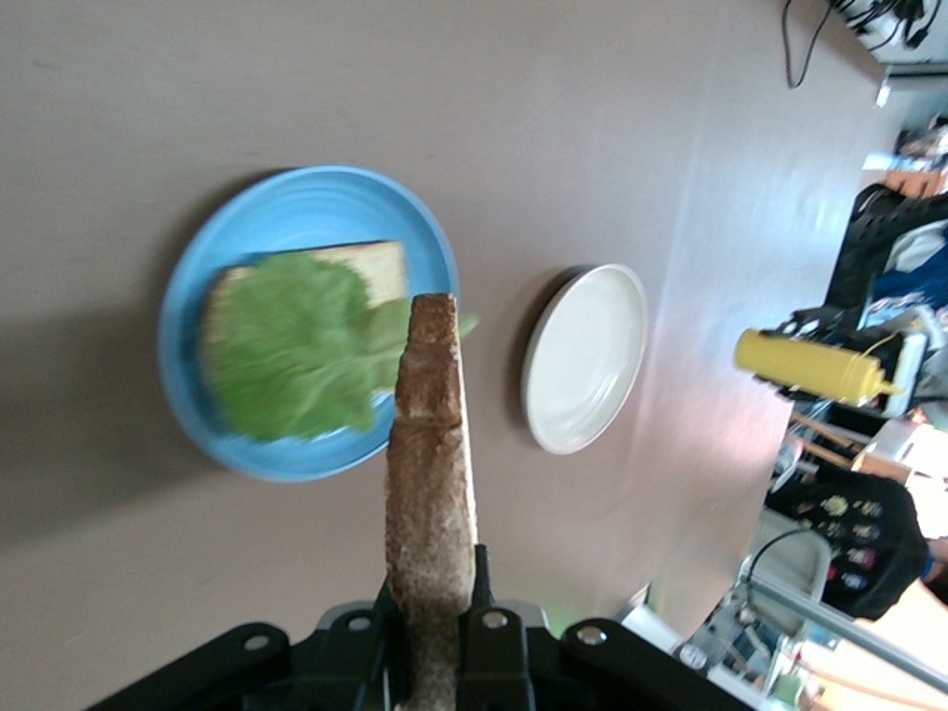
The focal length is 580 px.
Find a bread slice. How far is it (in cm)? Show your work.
Position in the image: (430, 485)
Opposite edges: (385, 502), (473, 502)
Apparent size = 473 - 385 = 88 px
Actual size ≈ 1.9 cm
Depth = focal length * actual size / apparent size = 580 * 1.9 / 88 = 12.5 cm
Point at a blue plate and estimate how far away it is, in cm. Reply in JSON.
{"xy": [323, 206], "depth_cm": 35.0}
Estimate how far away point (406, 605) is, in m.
0.119
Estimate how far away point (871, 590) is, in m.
1.905
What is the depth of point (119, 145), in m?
0.274
